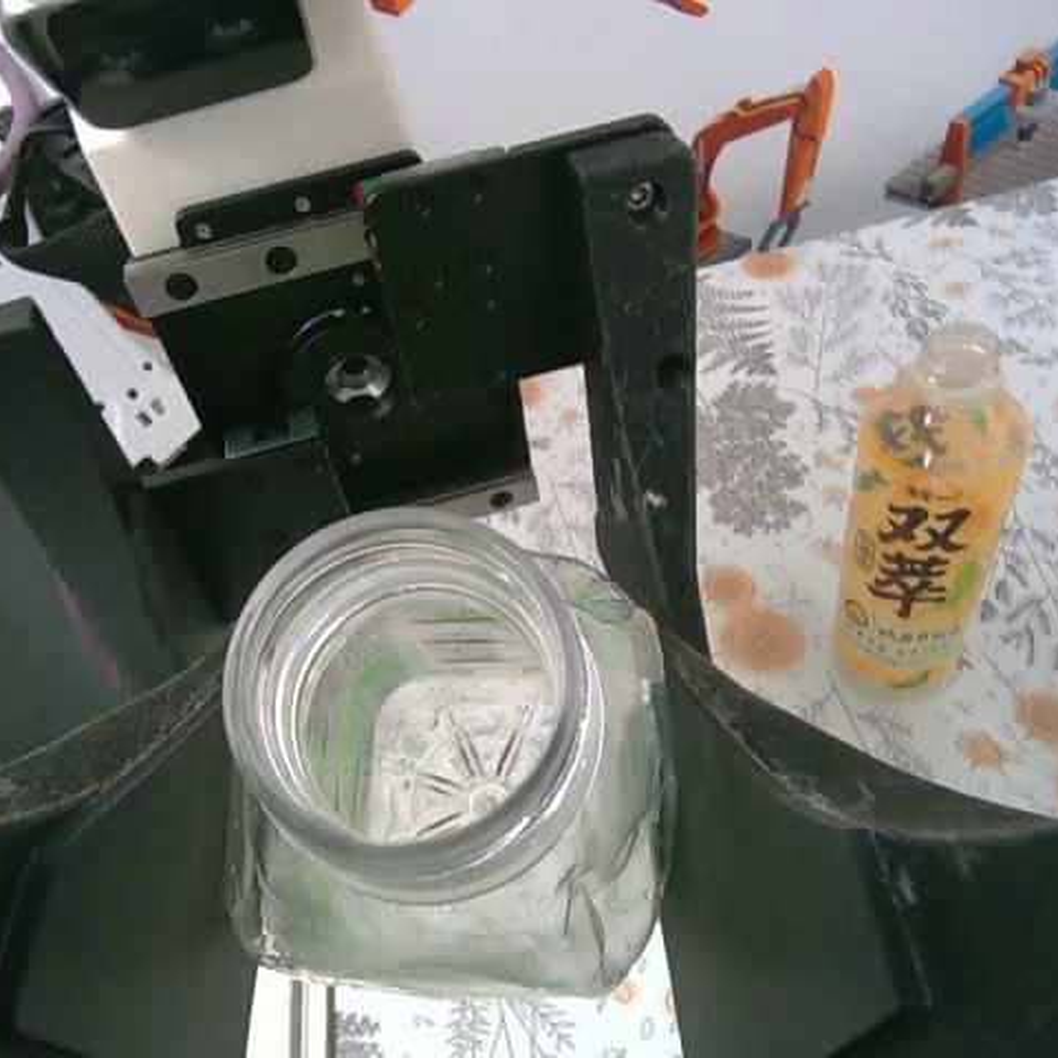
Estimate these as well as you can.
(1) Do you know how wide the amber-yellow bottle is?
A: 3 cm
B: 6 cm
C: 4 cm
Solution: B
